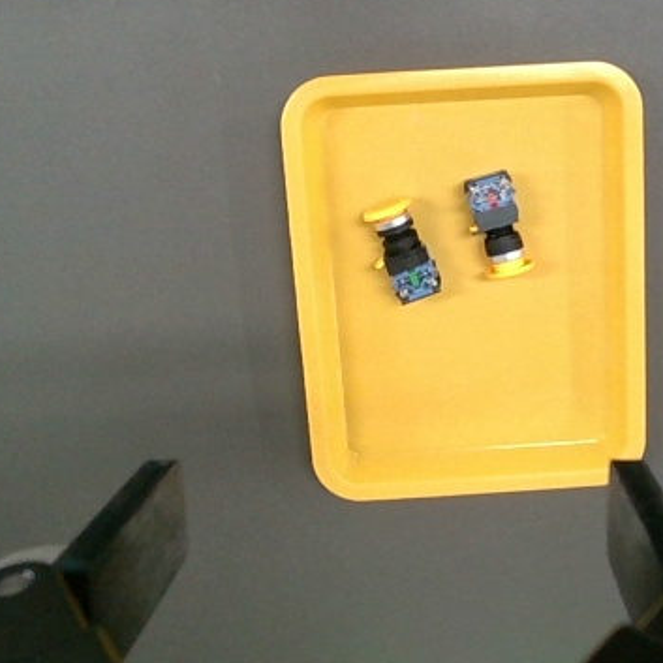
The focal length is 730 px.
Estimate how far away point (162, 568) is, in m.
0.14
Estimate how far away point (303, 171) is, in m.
0.54
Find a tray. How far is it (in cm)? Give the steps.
Location: (489, 385)
Edge pixels: (459, 70), (482, 490)
Size in pixels = √((482 − 459)² + (490 − 70)²) = 421 px
Real size ≈ 33.2 cm
Depth = focal length × real size ÷ size in pixels = 730 × 33.2 ÷ 421 = 57.6 cm
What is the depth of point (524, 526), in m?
0.62
